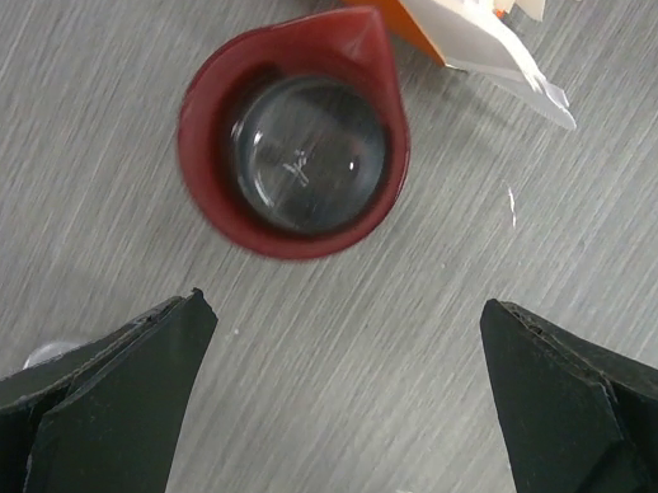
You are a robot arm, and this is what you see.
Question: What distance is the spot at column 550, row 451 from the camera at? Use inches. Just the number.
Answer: 3.9

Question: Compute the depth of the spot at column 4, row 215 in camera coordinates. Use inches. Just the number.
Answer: 11.8

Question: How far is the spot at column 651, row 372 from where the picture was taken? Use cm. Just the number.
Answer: 8.5

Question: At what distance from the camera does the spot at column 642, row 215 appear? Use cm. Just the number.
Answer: 27.3

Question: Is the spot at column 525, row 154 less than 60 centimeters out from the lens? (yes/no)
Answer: Yes.

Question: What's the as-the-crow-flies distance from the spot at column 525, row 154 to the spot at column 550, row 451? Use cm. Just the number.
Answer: 20.8

